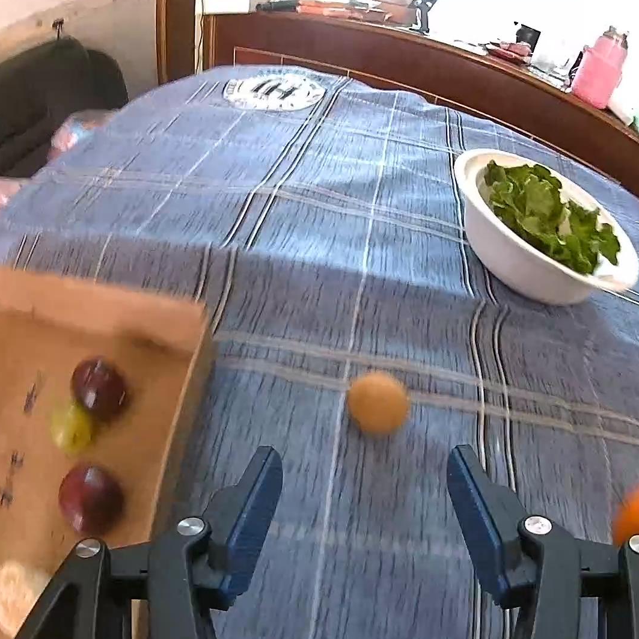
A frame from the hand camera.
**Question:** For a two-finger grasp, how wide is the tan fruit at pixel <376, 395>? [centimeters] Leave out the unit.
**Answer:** 2.6

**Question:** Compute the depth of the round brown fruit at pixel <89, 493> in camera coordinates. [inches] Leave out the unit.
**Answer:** 4.2

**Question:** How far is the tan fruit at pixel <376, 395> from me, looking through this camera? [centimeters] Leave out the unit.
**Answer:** 15.7

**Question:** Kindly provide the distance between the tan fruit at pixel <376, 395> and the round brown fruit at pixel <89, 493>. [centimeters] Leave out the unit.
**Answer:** 12.6

